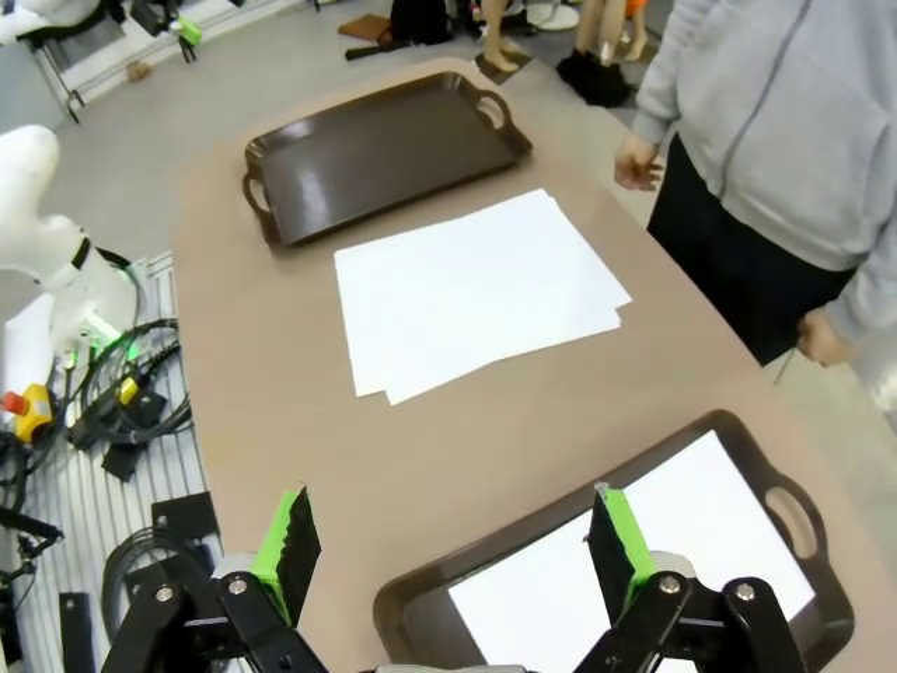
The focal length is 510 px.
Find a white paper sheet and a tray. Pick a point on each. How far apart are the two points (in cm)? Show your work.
White paper sheet: at (481, 288), depth: about 58.6 cm
Tray: at (415, 139), depth: about 73.9 cm
Offset across the image: about 27.1 cm
Depth offset = 73.9 - 58.6 = 15.3 cm
Straight-line distance = sqrt(offset across the image^2 + depth offset^2) = sqrt(27.1^2 + 15.3^2) = 31.1 cm
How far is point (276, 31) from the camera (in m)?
3.13
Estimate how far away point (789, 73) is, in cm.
40.4
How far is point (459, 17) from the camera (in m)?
2.65
